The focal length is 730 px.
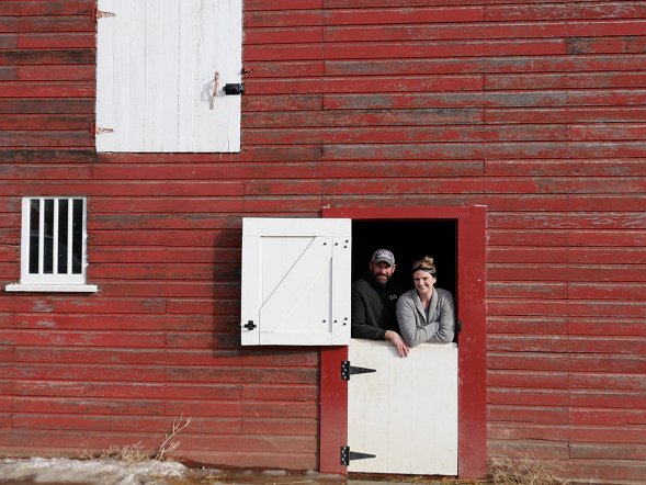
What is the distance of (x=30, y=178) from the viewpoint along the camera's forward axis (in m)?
6.18

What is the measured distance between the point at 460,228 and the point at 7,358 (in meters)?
3.92

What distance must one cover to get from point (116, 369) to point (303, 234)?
6.35 feet

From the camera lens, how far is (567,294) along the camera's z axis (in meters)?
5.83

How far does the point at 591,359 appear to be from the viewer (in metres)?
5.80

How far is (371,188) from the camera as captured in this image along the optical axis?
5973mm

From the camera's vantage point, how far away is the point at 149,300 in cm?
609

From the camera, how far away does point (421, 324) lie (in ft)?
19.3

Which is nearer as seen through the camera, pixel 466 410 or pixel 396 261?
pixel 466 410

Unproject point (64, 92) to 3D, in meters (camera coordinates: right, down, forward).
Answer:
(-2.19, -1.27, 6.19)

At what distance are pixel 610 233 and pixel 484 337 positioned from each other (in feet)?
4.22

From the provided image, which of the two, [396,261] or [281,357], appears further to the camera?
[396,261]

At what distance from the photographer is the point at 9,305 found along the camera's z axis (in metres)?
6.15

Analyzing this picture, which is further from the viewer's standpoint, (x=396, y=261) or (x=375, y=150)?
(x=396, y=261)

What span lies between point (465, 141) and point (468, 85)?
1.50ft

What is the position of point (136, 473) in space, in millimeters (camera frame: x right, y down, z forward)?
(-1460, 1808, 5725)

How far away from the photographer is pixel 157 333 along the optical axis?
608 cm

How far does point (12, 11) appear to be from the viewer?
6242 millimetres

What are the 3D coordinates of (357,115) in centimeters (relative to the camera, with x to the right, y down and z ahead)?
(28, -104, 603)

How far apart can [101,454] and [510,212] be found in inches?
153

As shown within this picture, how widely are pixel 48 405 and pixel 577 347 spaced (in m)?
4.34
